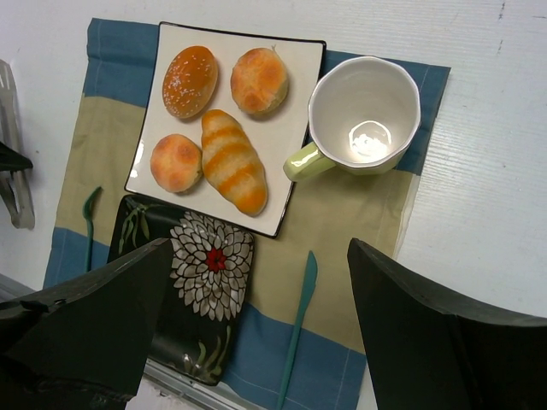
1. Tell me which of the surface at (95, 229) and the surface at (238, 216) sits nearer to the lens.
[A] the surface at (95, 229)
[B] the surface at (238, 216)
[B] the surface at (238, 216)
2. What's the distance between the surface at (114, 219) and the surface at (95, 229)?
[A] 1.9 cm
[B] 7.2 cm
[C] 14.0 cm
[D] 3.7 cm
[D] 3.7 cm
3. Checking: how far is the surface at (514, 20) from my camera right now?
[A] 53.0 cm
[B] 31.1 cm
[B] 31.1 cm
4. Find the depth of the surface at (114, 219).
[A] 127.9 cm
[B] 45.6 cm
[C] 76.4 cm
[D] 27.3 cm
[B] 45.6 cm
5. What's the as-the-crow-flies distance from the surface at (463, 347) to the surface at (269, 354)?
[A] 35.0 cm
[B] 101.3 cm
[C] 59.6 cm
[A] 35.0 cm
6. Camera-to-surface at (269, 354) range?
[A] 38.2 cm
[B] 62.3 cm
[A] 38.2 cm
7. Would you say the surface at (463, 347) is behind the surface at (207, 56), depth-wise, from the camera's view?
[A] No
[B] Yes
[A] No
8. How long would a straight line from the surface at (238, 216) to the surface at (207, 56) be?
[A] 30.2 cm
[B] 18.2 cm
[B] 18.2 cm
